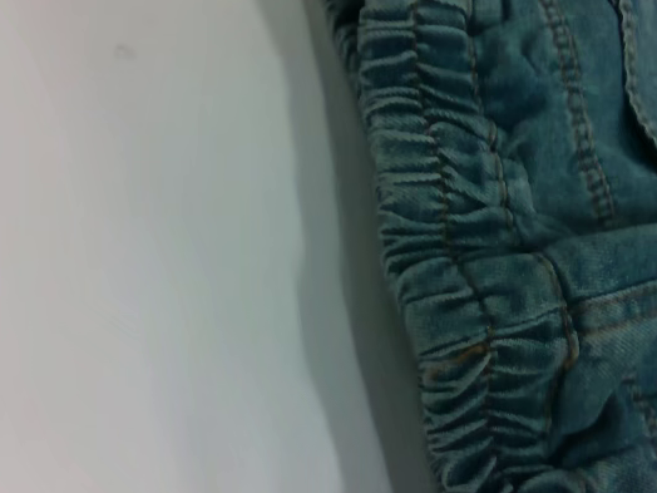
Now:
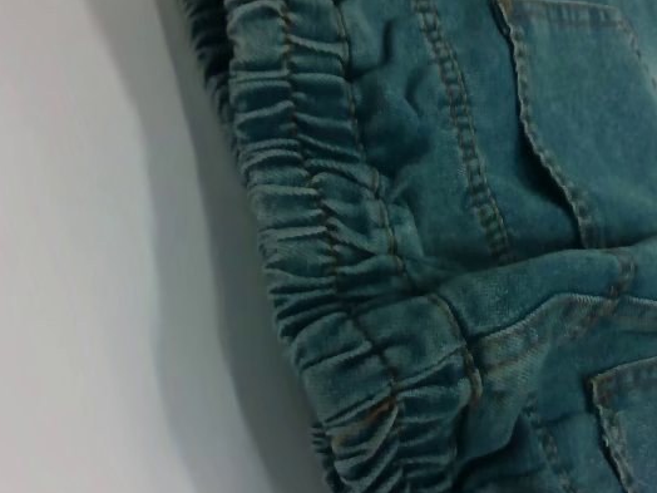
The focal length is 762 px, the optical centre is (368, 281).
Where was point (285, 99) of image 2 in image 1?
[409, 49]
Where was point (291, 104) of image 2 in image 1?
[414, 54]
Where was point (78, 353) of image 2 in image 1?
[213, 279]
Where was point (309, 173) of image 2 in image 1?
[427, 122]
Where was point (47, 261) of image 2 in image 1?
[187, 191]
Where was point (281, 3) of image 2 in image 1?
out of view
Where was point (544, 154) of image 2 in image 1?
[648, 125]
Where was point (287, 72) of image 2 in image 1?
[413, 23]
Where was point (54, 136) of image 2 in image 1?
[195, 73]
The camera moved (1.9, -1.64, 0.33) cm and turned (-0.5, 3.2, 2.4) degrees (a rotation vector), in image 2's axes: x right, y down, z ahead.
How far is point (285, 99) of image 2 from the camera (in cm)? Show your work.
Match in image 1: (409, 49)
Lens distortion: small
Without the rotation = (409, 49) rotated by (0.5, -3.2, -2.4) degrees = (357, 41)
Shift in x = 357 - 285 = 72 px
Pixels from centre = 357 - 368 = -11 px
Depth = (focal length · move right - pixels from centre · move ahead) / shift = (762 · 1.9 - (-11) · 0.33) / 72 = (1447.8 - (-3.63)) / 72 = 1451.43 / 72 = 20.2 cm
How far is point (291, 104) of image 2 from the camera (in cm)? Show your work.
Match in image 1: (414, 54)
Lens distortion: small
Without the rotation = (414, 54) rotated by (0.5, -3.2, -2.4) degrees = (362, 46)
Shift in x = 362 - 291 = 71 px
Pixels from centre = 362 - 368 = -6 px
Depth = (focal length · move right - pixels from centre · move ahead) / shift = (762 · 1.9 - (-6) · 0.33) / 71 = (1447.8 - (-1.98)) / 71 = 1449.78 / 71 = 20.4 cm
